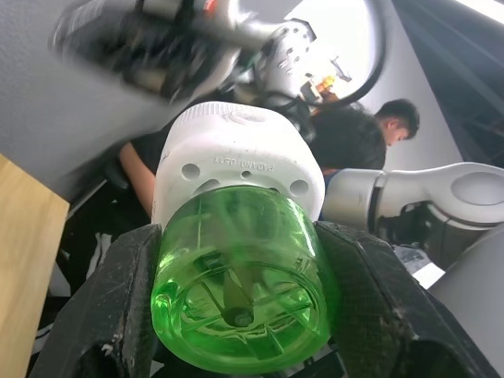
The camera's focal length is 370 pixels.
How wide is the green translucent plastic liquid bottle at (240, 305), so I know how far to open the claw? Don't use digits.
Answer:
forty millimetres
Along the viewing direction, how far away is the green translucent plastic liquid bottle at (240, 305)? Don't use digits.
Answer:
eighty-four millimetres
